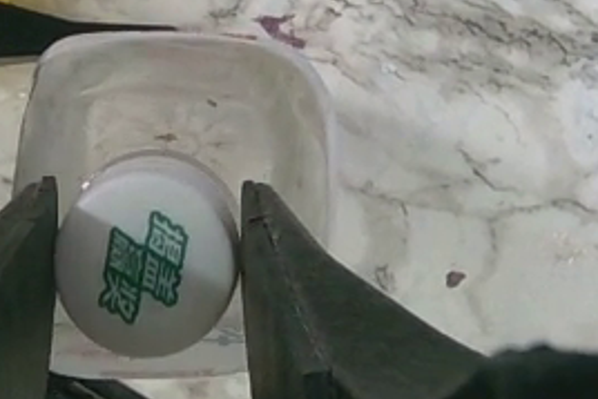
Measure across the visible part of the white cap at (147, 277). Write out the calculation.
Physical size: about 3.1 cm
Edge pixels: (147, 152), (147, 355)
Size in the image = 355 - 152 = 203 px
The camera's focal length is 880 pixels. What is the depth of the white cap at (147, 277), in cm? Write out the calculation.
Depth = focal length * physical size / size in the image = 880 * 3.1 / 203 = 13.4 cm
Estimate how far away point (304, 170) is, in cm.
19.2
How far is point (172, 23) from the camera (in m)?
0.452
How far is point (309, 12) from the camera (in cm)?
43.2
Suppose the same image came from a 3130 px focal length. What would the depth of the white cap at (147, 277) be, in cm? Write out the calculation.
Depth = focal length * physical size / size in the image = 3130 * 3.1 / 203 = 47.8 cm
